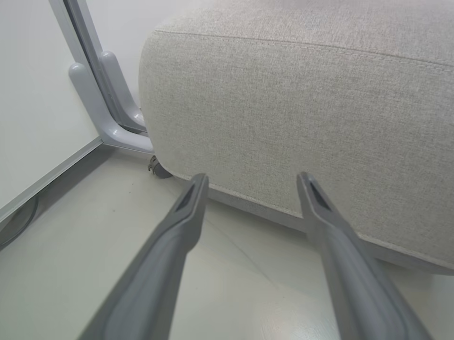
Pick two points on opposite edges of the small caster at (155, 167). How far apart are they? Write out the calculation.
Physical span ≈ 5.3 cm
Edges: (150, 161), (165, 178)
Span in the image = √((165 - 150)² + (178 - 161)²) = 23 px
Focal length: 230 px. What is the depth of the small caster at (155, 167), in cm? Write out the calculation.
Depth = focal length · physical span / span in the image = 230 · 5.3 / 23 = 53.0 cm
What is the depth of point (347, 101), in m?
0.215
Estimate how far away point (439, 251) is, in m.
0.263
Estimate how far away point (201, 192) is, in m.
0.094
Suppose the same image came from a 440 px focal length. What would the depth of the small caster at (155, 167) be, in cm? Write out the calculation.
Depth = focal length · physical span / span in the image = 440 · 5.3 / 23 = 101.4 cm
